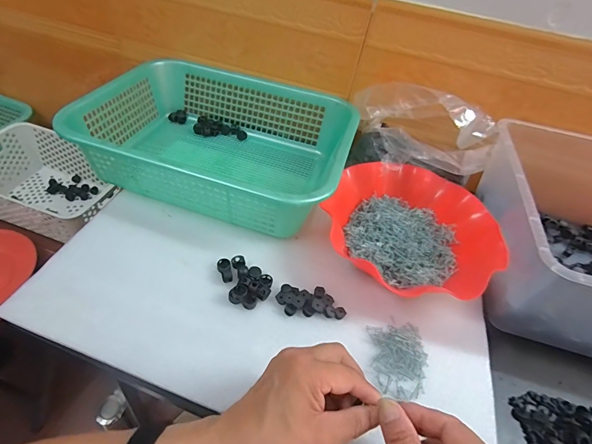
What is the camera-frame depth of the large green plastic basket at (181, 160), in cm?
55.8
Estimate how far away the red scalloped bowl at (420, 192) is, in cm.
47.9
